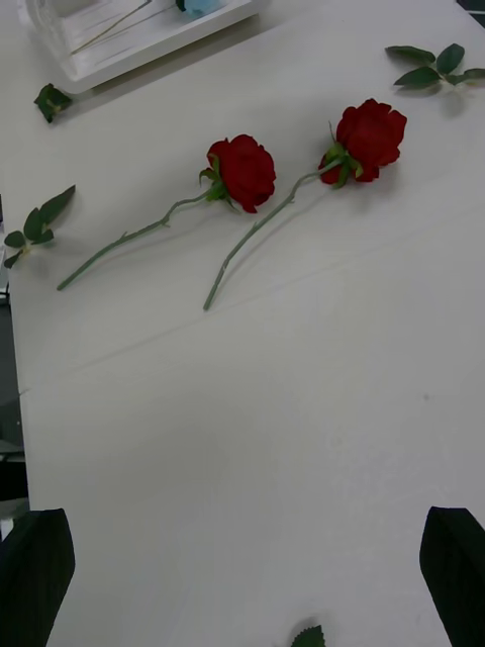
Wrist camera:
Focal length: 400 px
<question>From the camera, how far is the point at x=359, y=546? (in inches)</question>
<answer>13.5 in</answer>
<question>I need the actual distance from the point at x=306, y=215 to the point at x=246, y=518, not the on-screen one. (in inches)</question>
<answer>13.3 in</answer>
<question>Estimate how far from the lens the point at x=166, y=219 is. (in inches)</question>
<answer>20.4 in</answer>
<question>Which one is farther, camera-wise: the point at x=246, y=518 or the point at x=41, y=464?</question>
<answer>the point at x=41, y=464</answer>
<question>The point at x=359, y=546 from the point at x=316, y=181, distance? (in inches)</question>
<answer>15.8 in</answer>
